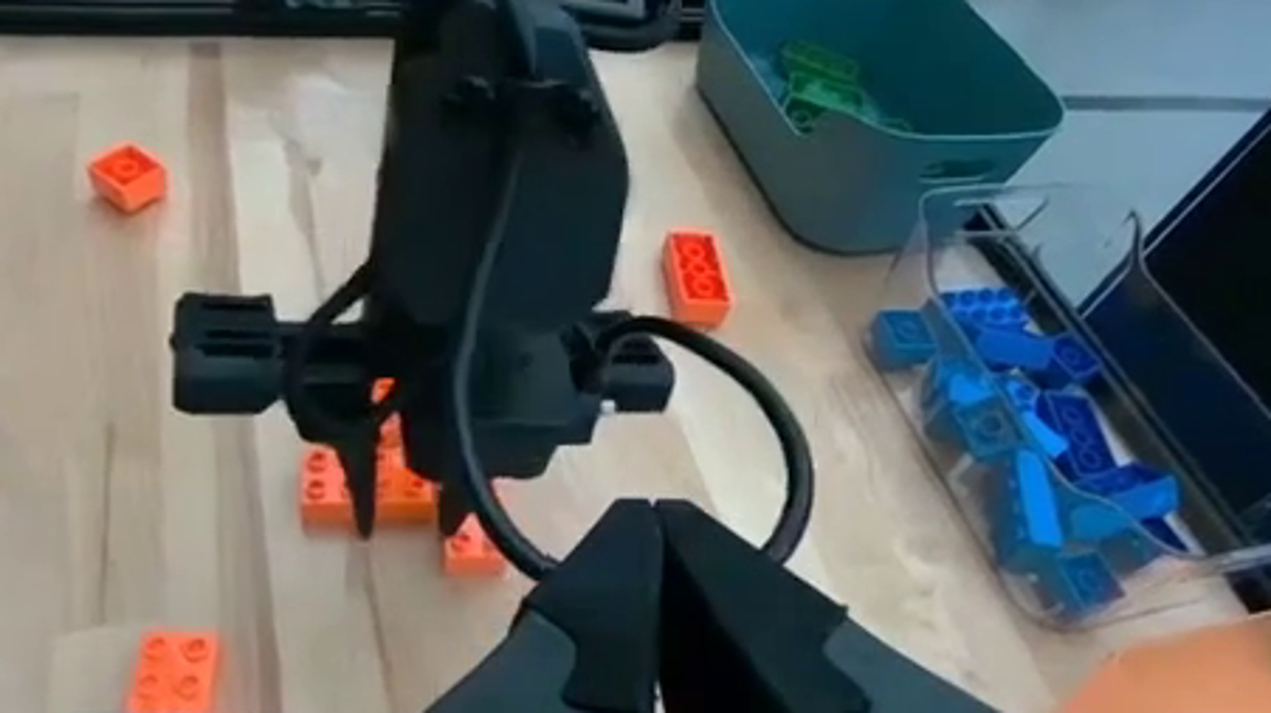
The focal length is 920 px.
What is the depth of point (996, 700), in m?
0.46
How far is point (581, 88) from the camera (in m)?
0.21
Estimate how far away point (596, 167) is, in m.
0.22
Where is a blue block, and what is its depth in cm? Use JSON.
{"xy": [1066, 410], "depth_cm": 56.3}
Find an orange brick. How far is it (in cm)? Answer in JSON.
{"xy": [128, 178], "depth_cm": 54.9}
